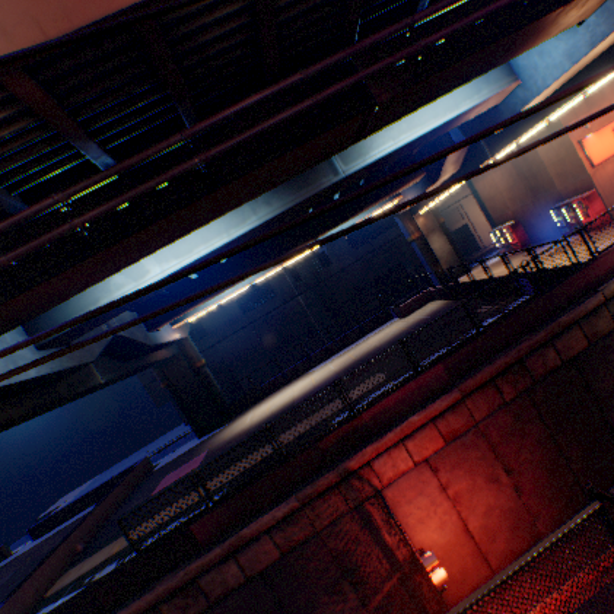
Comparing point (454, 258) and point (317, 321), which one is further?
point (317, 321)

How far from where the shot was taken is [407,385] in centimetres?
1481

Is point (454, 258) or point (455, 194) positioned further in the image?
point (455, 194)

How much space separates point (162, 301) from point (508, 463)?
61.7 ft

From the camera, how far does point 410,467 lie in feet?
47.8

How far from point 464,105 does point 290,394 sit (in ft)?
69.9

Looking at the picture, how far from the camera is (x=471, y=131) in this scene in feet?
64.7

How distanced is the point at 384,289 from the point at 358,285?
4840 millimetres

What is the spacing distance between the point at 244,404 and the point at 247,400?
0.39 metres

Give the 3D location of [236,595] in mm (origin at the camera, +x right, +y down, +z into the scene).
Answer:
(-1963, 8558, 14389)

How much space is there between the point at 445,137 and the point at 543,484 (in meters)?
16.2

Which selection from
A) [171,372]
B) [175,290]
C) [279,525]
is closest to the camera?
[279,525]

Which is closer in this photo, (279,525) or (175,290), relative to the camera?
(279,525)

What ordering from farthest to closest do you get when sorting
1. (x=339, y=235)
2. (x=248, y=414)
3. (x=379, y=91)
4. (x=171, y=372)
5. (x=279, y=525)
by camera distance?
1. (x=171, y=372)
2. (x=248, y=414)
3. (x=279, y=525)
4. (x=379, y=91)
5. (x=339, y=235)

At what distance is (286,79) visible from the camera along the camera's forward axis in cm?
925

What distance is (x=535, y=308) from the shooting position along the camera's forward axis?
14992 mm

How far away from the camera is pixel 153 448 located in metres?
49.1

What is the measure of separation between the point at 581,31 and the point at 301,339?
3773 cm

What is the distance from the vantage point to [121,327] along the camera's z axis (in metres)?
2.81

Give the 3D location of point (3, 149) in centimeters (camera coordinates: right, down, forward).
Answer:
(-466, -247, 795)

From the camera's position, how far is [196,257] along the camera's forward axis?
1489 centimetres

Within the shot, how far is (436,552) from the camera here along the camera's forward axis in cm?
1463

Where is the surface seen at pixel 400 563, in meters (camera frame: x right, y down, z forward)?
(3.01, 8.08, 14.57)
